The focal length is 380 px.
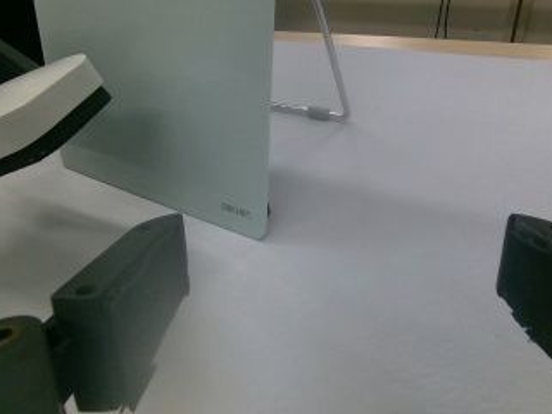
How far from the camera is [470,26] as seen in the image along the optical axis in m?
1.27

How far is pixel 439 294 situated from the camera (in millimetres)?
169

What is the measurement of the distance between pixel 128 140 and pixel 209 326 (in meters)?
0.15

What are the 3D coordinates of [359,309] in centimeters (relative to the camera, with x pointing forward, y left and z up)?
(17.0, -3.9, -4.7)

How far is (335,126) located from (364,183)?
0.280ft

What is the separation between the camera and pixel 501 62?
1.220 ft

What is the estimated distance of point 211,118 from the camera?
0.694 feet

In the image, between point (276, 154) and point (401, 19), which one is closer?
point (276, 154)

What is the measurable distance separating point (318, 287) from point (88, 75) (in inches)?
5.89

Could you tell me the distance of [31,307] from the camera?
0.21 metres

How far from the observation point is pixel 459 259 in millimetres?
182

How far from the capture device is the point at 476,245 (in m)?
0.19

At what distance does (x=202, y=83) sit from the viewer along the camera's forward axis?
0.683 ft

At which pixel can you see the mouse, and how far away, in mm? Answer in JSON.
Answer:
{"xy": [21, 107], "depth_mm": 161}

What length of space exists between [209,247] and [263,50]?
0.11 metres

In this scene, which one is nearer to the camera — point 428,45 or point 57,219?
point 57,219

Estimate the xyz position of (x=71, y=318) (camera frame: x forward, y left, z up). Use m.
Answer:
(0.062, 0.032, -0.018)

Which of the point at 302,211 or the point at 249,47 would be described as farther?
the point at 302,211

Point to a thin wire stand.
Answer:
(318, 112)

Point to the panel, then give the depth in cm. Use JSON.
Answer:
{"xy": [168, 104], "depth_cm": 22.9}
